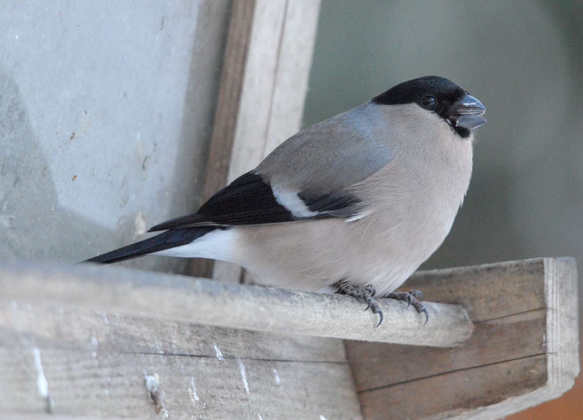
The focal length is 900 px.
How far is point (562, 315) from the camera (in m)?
0.296
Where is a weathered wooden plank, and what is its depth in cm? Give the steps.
Pixel: (448, 360)
Endpoints: (356, 370), (543, 332)
Size in pixels = √((543 - 356)² + (370 - 332)²) = 191 px
Real size ≈ 6.6 cm
Distance = focal length × real size / size in pixels = 900 × 6.6 / 191 = 31.1 cm
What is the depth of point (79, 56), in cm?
26.9
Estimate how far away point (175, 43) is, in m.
0.313
